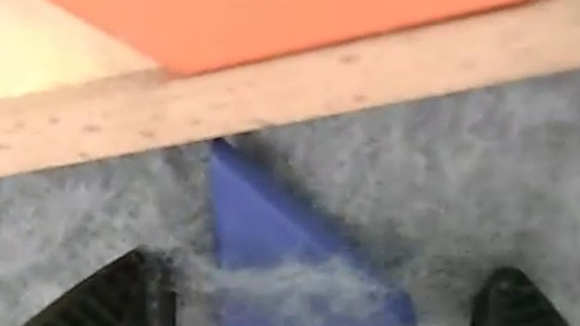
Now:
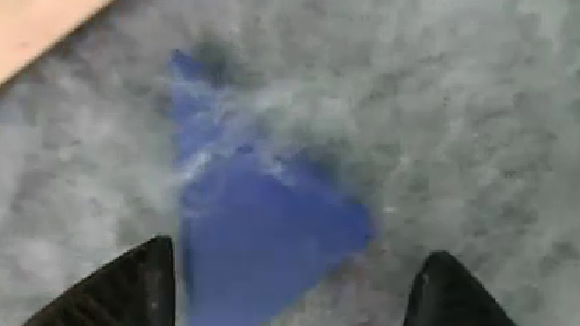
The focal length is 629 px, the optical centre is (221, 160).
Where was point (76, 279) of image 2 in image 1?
out of view
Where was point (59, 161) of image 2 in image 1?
[110, 227]
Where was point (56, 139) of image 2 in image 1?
[118, 208]
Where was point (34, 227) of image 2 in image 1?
[52, 274]
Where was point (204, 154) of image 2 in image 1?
[261, 275]
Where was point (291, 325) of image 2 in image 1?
out of view
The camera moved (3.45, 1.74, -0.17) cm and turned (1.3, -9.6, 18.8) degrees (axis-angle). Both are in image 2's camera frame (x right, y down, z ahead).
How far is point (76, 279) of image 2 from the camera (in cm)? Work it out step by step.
In image 1: out of view, so can't triangulate
Depth by eye ~ 13.2 cm
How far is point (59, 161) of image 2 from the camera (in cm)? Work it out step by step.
In image 1: (110, 227)
Lens distortion: small
Corrected for the turn = (110, 227) rotated by (-1.3, 9.6, -18.8) degrees = (244, 255)
Disparity in x = 244 - 59 = 185 px
Pixels from centre = 244 - 221 = 23 px
Depth = (focal length * move right - pixels from centre * move ahead) / disparity = (629 * 3.45 - 23 * (-0.17)) / 185 = (2170.05 - (-3.91)) / 185 = 2173.96 / 185 = 11.8 cm
